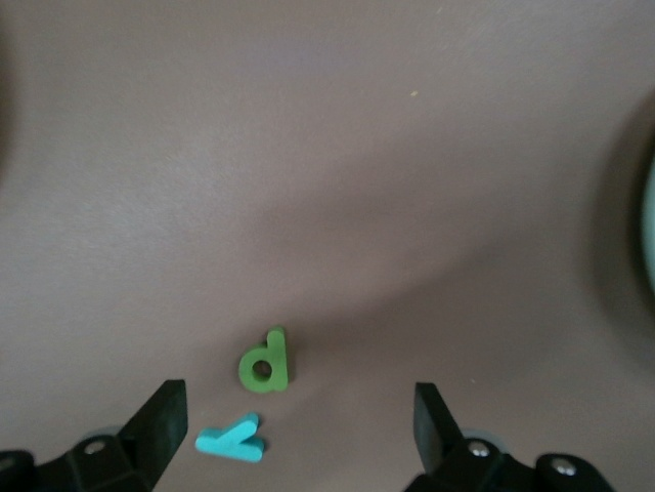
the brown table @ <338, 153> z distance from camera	19.6 centimetres.
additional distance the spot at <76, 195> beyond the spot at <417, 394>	5.4 centimetres.
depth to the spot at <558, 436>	22.1 centimetres.
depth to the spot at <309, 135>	19.4 centimetres.
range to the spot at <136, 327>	20.3 centimetres.
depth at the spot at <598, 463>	22.4 centimetres.
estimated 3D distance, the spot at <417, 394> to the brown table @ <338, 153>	11.6 centimetres.
